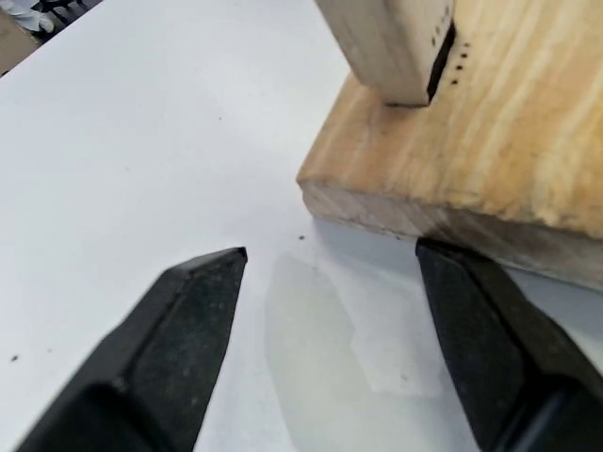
Q1. Estimate the distance between the camera and the surface at (210, 278). In millimetres, please. Roughly is fine.
A1. 74 millimeters.

Q2. Estimate the distance between the camera and the surface at (262, 343). In millimetres, please. Roughly is fine.
A2. 101 millimeters.

Q3. Estimate the distance between the camera and the surface at (421, 68). In millimetres, please. Roughly is fine.
A3. 74 millimeters.

Q4. Estimate the distance between the camera and the surface at (457, 73). In millimetres, please. Roughly is fine.
A4. 84 millimeters.

Q5. Estimate the distance between the camera and the surface at (409, 304). In millimetres, please. Roughly is fine.
A5. 94 millimeters.

Q6. Estimate the distance between the camera and the surface at (238, 270). In millimetres, please. Roughly is fine.
A6. 89 millimeters.

